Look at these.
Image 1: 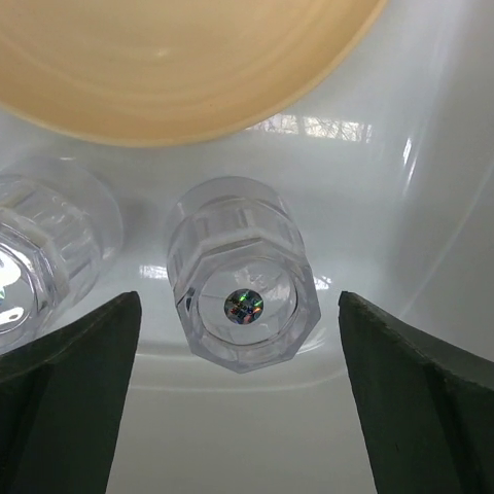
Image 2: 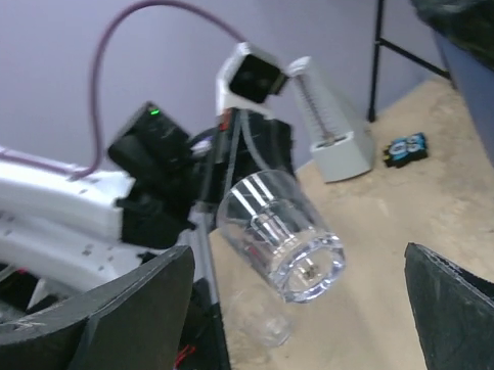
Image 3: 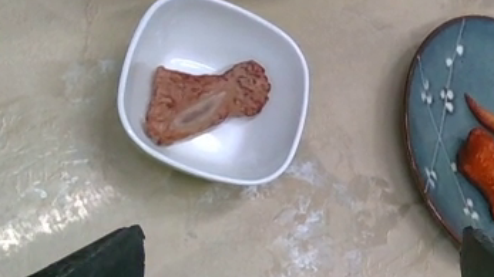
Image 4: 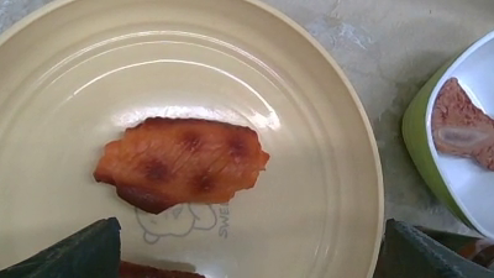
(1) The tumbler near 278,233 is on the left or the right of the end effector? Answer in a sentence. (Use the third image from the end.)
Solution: Aligning the TCP with the tumbler near 278,233 requires a shift to the left.
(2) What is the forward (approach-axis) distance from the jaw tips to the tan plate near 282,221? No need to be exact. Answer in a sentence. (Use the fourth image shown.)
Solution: The along-axis distance from the fingertips to the tan plate near 282,221 works out to 6 centimeters.
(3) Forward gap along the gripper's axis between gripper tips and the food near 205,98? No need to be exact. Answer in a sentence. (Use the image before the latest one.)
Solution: Projected onto the approach axis, the distance from the fingertips to the food near 205,98 comes to 16 centimeters.
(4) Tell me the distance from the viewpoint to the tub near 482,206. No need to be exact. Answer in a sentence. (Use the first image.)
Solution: The tub near 482,206 lies at roughly 16 centimeters from the camera.
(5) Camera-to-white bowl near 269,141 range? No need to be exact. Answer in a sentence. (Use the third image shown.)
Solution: Seen from the camera, the white bowl near 269,141 lies at a depth of 34 centimeters.
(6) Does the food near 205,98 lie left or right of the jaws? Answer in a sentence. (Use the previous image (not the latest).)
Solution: To center on the food near 205,98, the arm must translate left.
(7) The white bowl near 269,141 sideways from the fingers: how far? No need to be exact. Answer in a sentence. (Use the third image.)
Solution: Seen from the wrist camera, the white bowl near 269,141 is offset from the fingertips by 3 centimeters left.
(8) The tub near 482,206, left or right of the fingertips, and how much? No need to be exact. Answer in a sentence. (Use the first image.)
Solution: The side-to-side move that centers the gripper on the tub near 482,206 is 10 centimeters right.
